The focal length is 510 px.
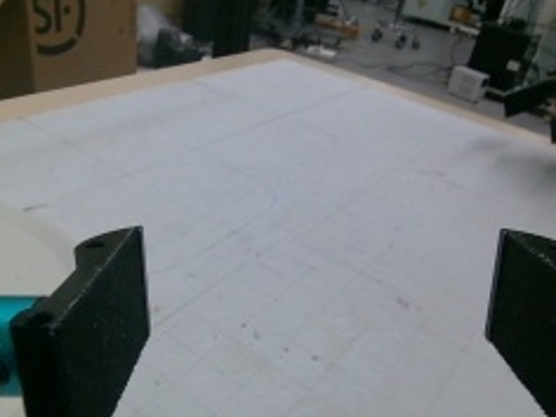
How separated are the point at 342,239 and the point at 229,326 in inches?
4.67

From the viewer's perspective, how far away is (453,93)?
3.450m

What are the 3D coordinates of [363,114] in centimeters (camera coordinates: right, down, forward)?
(9.5, -10.4, 57.4)

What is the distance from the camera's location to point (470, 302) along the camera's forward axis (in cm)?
30.3

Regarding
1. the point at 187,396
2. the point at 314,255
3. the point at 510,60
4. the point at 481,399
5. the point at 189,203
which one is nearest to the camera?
the point at 187,396

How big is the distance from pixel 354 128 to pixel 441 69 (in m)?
3.802

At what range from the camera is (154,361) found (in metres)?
0.225

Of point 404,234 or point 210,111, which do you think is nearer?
point 404,234

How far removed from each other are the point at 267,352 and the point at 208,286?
55 millimetres

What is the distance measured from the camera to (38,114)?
0.440 m

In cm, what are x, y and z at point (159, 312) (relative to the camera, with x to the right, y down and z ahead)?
(-6.0, 5.2, 25.4)

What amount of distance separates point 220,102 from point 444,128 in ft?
0.822

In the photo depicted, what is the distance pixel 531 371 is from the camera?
9.2 centimetres

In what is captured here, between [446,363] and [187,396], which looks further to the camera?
[446,363]

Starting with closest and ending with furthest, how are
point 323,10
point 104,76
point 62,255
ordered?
point 62,255
point 104,76
point 323,10

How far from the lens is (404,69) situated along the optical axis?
3.828m

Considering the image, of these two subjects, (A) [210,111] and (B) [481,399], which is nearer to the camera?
(B) [481,399]

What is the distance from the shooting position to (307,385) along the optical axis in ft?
0.749

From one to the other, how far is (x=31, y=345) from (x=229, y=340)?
18.4cm

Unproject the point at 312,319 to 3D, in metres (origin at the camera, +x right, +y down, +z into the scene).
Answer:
(0.018, 0.059, 0.268)

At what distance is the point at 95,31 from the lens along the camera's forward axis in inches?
73.19

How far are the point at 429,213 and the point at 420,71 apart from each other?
3.675 metres

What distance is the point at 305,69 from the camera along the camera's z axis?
698 mm
